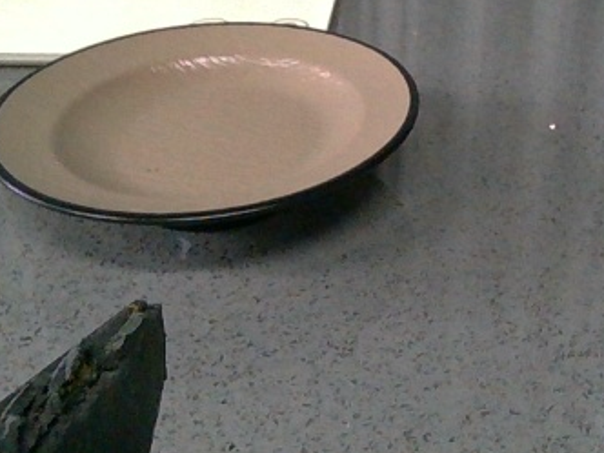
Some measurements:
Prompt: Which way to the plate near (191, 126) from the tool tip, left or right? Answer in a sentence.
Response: Relative to the gripper, the plate near (191, 126) is on the left.

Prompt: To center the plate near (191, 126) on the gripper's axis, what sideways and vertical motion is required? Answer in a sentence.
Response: In the gripper's own frame, pointing the fingers straight at the plate near (191, 126) calls for a shift of 12.0 centimeters to the left and 12.3 centimeters down.

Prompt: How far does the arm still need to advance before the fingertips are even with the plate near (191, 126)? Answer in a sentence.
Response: Along where the gripper points, the separation between its tips and the plate near (191, 126) is 29.8 centimeters.

